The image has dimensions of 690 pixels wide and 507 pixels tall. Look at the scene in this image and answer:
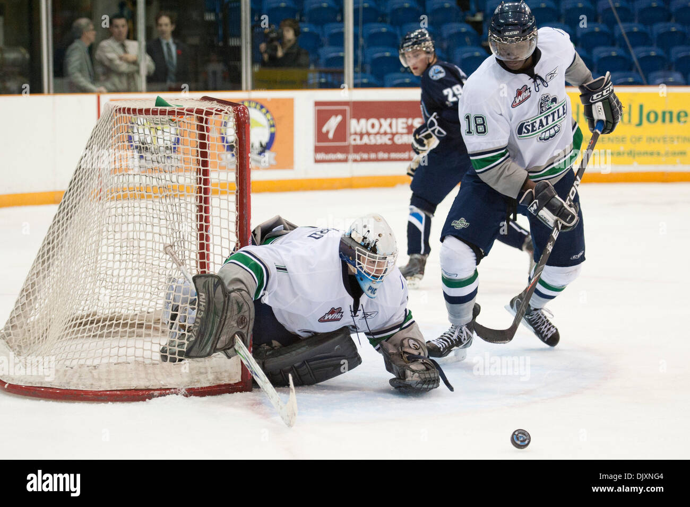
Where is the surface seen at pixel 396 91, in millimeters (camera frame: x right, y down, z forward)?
(458, -1436, 8664)

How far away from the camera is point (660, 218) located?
283 inches

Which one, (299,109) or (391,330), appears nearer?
(391,330)

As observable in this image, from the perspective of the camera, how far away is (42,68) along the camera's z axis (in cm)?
734

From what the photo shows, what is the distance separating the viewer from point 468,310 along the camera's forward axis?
3529mm

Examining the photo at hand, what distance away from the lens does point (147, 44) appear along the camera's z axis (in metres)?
7.84

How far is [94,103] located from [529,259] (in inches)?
152

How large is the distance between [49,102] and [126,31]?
88 centimetres

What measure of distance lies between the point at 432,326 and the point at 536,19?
257 inches

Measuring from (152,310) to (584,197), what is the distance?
581cm

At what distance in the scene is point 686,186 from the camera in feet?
29.4

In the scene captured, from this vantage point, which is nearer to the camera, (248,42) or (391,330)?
(391,330)

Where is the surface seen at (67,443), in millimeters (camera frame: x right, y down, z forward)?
(-729, 499, 2570)

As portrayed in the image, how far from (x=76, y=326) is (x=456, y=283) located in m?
1.30

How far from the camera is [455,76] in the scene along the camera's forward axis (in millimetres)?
4941

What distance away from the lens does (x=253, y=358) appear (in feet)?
9.27

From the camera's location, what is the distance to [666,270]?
536cm

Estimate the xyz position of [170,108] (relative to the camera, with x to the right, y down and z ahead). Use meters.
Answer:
(-0.55, -0.46, 3.10)

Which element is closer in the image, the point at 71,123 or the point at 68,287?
the point at 68,287

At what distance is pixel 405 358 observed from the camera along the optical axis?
3.07 m

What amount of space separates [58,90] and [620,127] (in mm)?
4990
